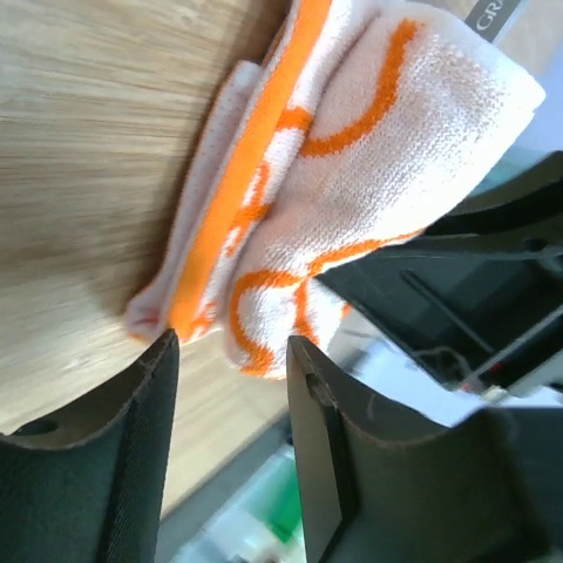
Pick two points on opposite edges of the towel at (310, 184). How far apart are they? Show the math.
Actual size ≈ 7.0 cm
Opposite edges: (217, 100), (379, 246)
Apparent size = sqrt((379 - 217)^2 + (246 - 100)^2) = 218 px
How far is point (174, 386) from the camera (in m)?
0.133
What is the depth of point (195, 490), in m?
0.369
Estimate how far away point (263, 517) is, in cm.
68.1
